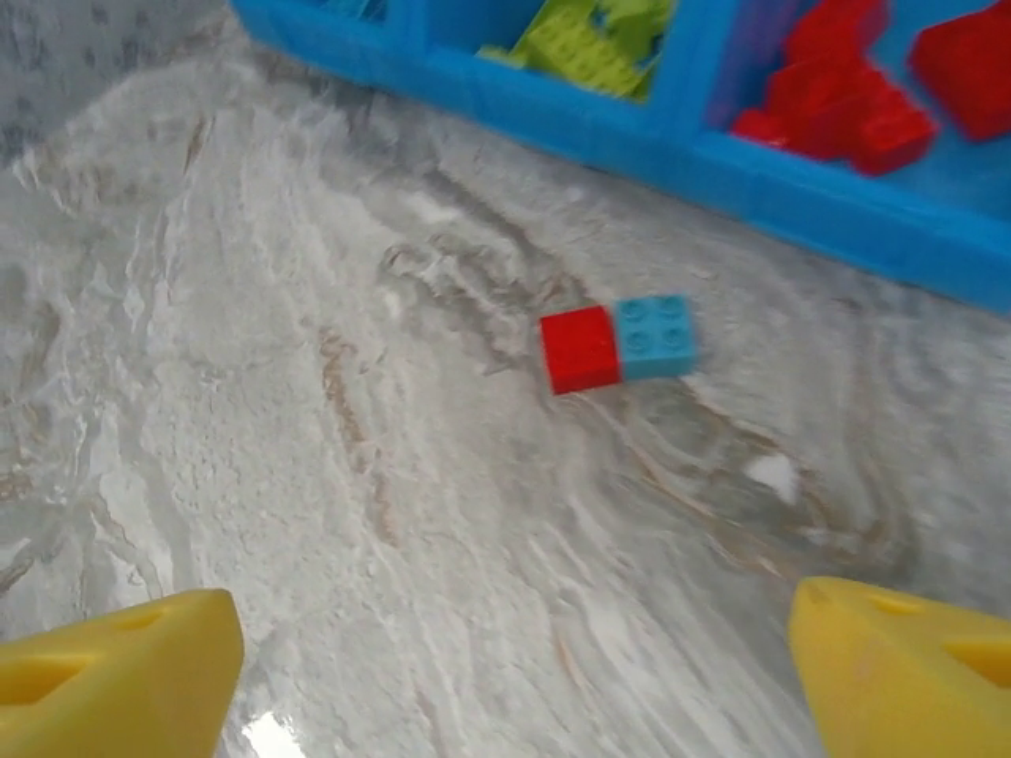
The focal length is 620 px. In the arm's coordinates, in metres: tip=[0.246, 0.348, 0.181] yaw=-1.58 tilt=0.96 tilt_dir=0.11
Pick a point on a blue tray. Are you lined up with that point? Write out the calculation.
Blue tray: pixel (928, 225)
Going straight down, the gripper lands at: (588, 678)
Gap right in the picture ~ 0.145 m
Gap up in the picture ~ 0.146 m
Picture right, in the arm's axes = (cos(yaw), sin(yaw)) = (cos(-1.58), sin(-1.58)) = (-0.009, -1.000)
Picture up, in the arm's axes = (-sin(yaw), cos(yaw)) = (1.000, -0.009)
Move = gap right * picture right + gap up * picture up = 0.145 * (-0.009, -1.000) + 0.146 * (1.000, -0.009) = (0.145, -0.146) m
Goal = tip + move = (0.246, 0.348) + (0.145, -0.146) = (0.391, 0.202) m
Length of the move = sqrt(0.145**2 + (-0.146)**2) = 0.206 m
Lined up (within 0.02 m)? 0.206 >= 0.02, so no
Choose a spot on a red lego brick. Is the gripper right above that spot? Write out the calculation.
Red lego brick: pixel (577, 338)
Going straight down, the gripper lands at: (588, 678)
Gap right in the picture ~ 0.008 m
Gap up in the picture ~ 0.135 m
Picture right, in the arm's axes = (cos(yaw), sin(yaw)) = (cos(-1.58), sin(-1.58)) = (-0.009, -1.000)
Picture up, in the arm's axes = (-sin(yaw), cos(yaw)) = (1.000, -0.009)
Move = gap right * picture right + gap up * picture up = 0.008 * (-0.009, -1.000) + 0.135 * (1.000, -0.009) = (0.135, -0.009) m
Goal = tip + move = (0.246, 0.348) + (0.135, -0.009) = (0.381, 0.339) m
Length of the move = sqrt(0.135**2 + (-0.009)**2) = 0.135 m
Lined up (within 0.02 m)? 0.135 >= 0.02, so no
